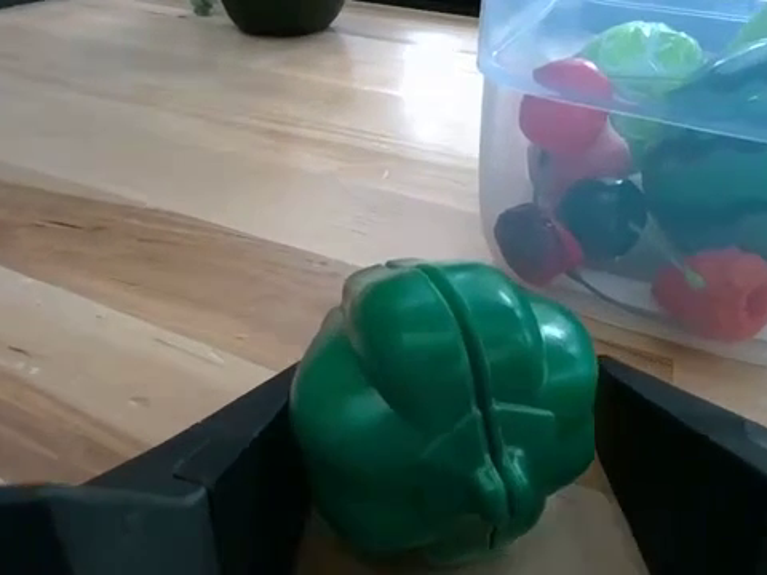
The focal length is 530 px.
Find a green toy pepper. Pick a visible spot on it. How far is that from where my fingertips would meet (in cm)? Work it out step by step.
Where the fingertips would meet: at (460, 380), depth ≈ 10.9 cm
Green toy pepper: at (443, 408), depth ≈ 6.7 cm
Ahead = object depth - fingertip depth = 6.7 - 10.9 = -4.2 cm
Right of the fingertips ≈ -0.6 cm
Down from the fingertips ≈ -0.4 cm
Total distance = √(ahead² + right² + down²) = √((-4.2)² + (-0.6)² + (-0.4)²) = 4.3 cm
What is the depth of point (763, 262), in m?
0.111
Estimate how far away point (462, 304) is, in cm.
7.1
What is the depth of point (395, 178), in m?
0.196
